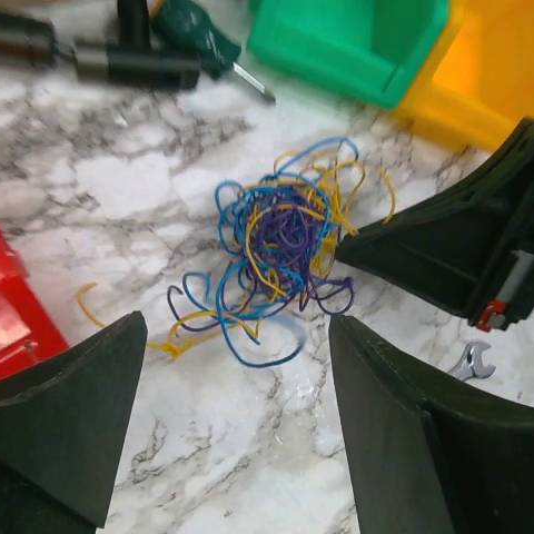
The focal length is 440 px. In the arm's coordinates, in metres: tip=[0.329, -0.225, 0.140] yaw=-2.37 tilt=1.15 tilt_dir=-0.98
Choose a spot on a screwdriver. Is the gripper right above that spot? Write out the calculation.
Screwdriver: pixel (183, 22)
Where the gripper would land: (173, 349)
Error right in the picture ≈ -0.009 m, ignoring height (the point only appears right of the landing spot because of the viewpoint)
Error up in the picture ≈ 0.200 m
Picture right, in the arm's axes = (cos(yaw), sin(yaw)) = (cos(-2.37), sin(-2.37)) = (-0.717, -0.697)
Picture up, in the arm's axes = (-sin(yaw), cos(yaw)) = (0.697, -0.717)
Move = error right · picture right + error up · picture up = -0.009 · (-0.717, -0.697) + 0.200 · (0.697, -0.717) = (0.146, -0.137) m
New position = tip + move = (0.329, -0.225) + (0.146, -0.137) = (0.475, -0.362) m
Distance to move = √(0.146² + (-0.137)²) = 0.200 m
Lined up (within 0.02 m)? 0.200 ≥ 0.02, so no
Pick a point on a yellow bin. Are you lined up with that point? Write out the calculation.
Yellow bin: pixel (496, 69)
Where the gripper would land: (173, 349)
Error right in the picture ≈ 0.274 m
Error up in the picture ≈ 0.251 m
Picture right, in the arm's axes = (cos(yaw), sin(yaw)) = (cos(-2.37), sin(-2.37)) = (-0.717, -0.697)
Picture up, in the arm's axes = (-sin(yaw), cos(yaw)) = (0.697, -0.717)
Move = error right · picture right + error up · picture up = 0.274 · (-0.717, -0.697) + 0.251 · (0.697, -0.717) = (-0.022, -0.371) m
New position = tip + move = (0.329, -0.225) + (-0.022, -0.371) = (0.307, -0.596) m
Distance to move = √((-0.022)² + (-0.371)²) = 0.372 m
Lined up (within 0.02 m)? 0.372 ≥ 0.02, so no
